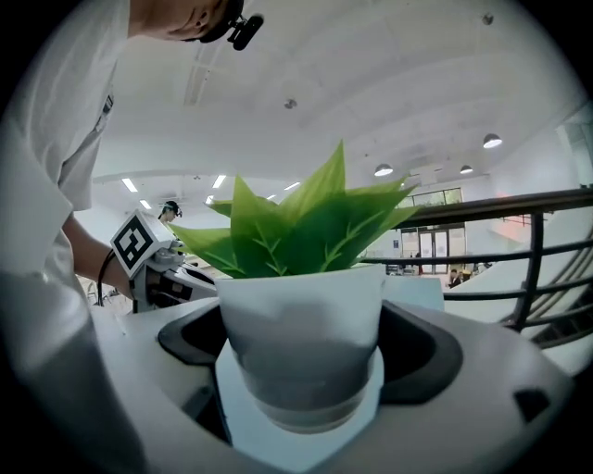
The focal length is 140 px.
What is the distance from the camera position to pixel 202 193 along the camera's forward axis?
552.9 cm

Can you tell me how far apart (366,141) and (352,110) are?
1377 millimetres

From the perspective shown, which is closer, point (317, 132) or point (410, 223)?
point (410, 223)

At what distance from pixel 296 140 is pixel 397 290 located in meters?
3.766

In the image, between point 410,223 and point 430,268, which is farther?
point 430,268

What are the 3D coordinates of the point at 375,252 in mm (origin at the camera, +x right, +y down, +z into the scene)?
(3925, 986, 6906)

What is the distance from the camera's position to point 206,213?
6.260 metres

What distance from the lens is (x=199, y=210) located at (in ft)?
19.707

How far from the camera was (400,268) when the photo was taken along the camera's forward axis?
20.212ft

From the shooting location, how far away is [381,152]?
4252mm

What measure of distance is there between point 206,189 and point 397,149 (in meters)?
7.840

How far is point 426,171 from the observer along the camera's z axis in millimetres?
4129

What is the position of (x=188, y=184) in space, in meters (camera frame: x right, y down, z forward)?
(-4.478, -1.943, 4.453)

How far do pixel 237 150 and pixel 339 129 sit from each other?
273.1cm

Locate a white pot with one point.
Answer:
(301,338)

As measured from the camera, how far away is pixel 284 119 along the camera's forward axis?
2.709 metres

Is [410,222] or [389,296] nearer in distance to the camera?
[389,296]

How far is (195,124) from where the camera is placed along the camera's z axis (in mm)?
1565
